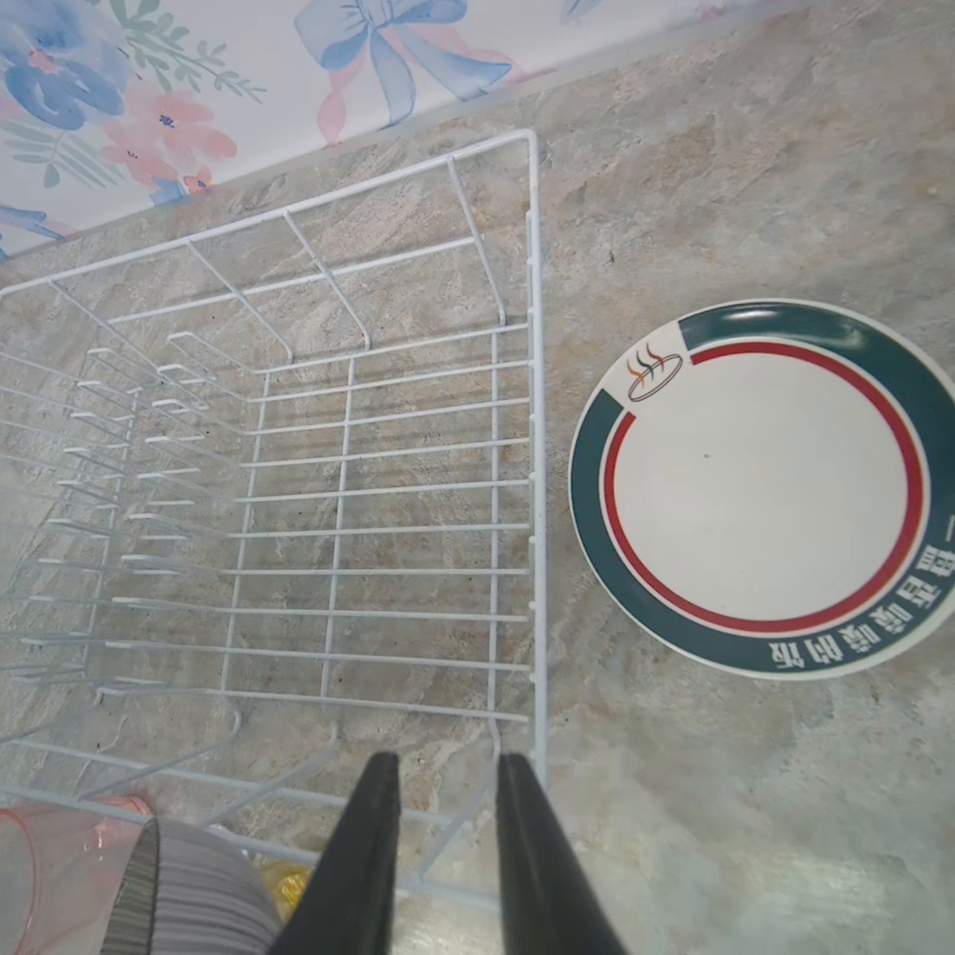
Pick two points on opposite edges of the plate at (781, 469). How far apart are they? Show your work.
Actual size ≈ 18.0 cm
Edge pixels: (781, 300), (781, 678)
Size in pixels = 678 − 300 = 378 px
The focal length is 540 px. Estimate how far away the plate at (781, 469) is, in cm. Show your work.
Depth = focal length × actual size ÷ size in pixels = 540 × 18.0 ÷ 378 = 25.7 cm
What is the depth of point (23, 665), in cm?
47.7
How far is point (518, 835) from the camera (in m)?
0.073
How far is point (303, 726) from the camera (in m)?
0.365
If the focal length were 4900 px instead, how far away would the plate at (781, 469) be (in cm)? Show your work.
Depth = focal length × actual size ÷ size in pixels = 4900 × 18.0 ÷ 378 = 233.3 cm
